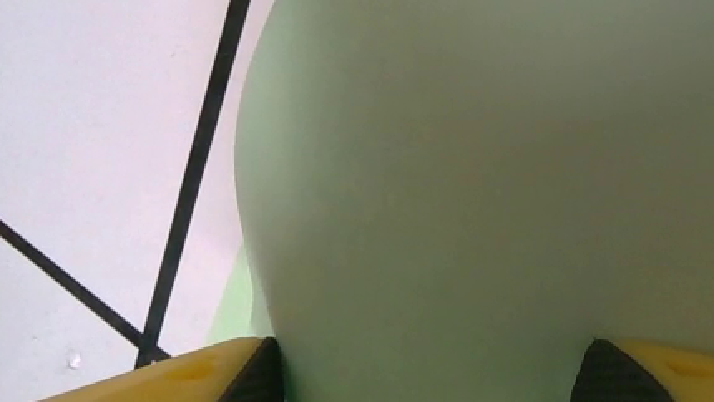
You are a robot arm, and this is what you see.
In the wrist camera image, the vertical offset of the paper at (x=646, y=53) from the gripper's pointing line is 0.04 m up.
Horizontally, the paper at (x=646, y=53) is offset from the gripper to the right.
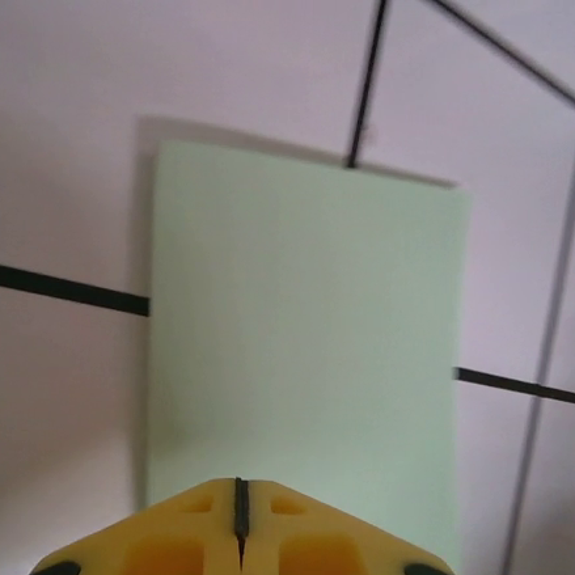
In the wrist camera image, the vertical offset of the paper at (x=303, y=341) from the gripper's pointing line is 0.01 m up.
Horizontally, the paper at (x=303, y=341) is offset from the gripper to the right.
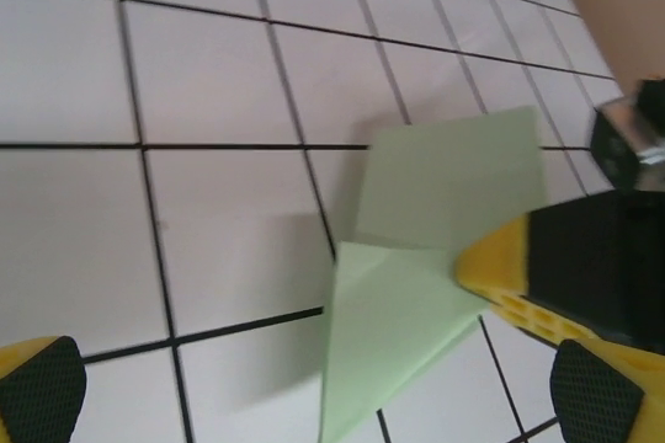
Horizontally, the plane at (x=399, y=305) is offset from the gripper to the right.
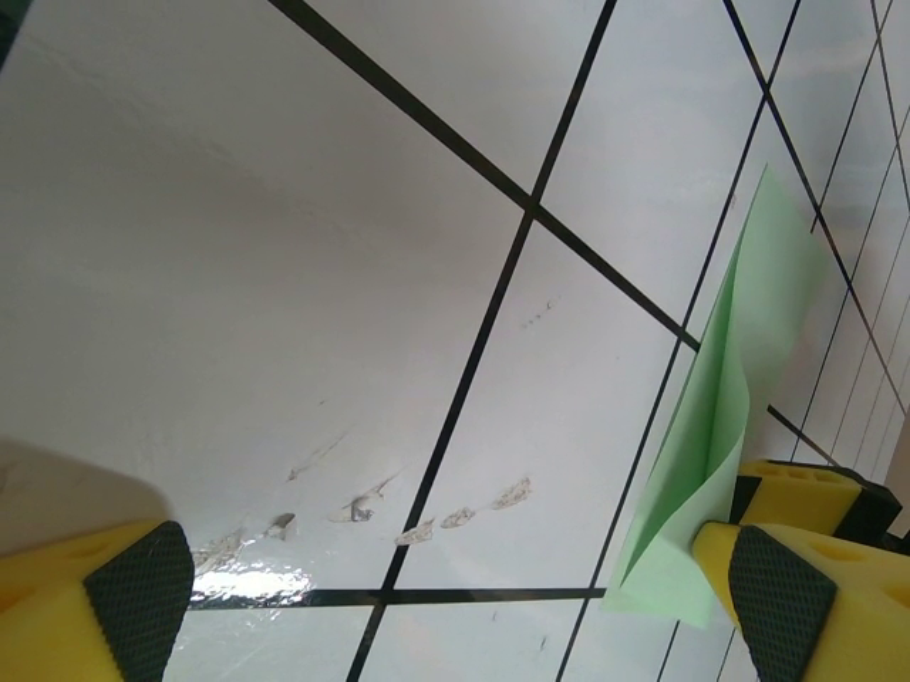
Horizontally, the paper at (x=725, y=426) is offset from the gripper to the right.
